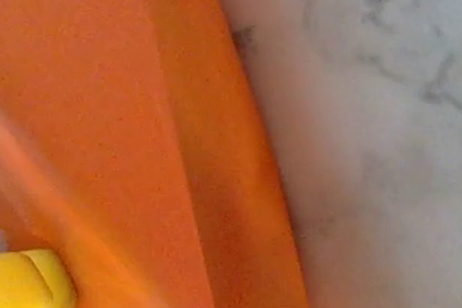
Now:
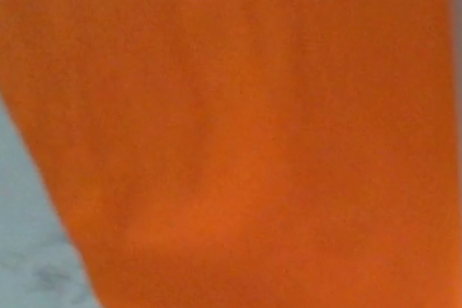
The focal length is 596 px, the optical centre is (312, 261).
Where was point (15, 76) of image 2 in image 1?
out of view
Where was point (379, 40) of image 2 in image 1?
out of view
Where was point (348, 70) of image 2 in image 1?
out of view
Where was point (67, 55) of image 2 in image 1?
out of view
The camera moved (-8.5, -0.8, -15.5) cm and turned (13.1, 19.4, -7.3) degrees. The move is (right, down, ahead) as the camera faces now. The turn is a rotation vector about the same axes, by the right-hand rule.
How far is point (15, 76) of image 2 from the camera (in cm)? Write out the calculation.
Same point in image 1: out of view, so can't triangulate
Estimated depth ~ 30.3 cm
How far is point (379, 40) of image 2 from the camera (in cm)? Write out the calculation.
Same point in image 1: out of view, so can't triangulate
Estimated depth ~ 21.3 cm
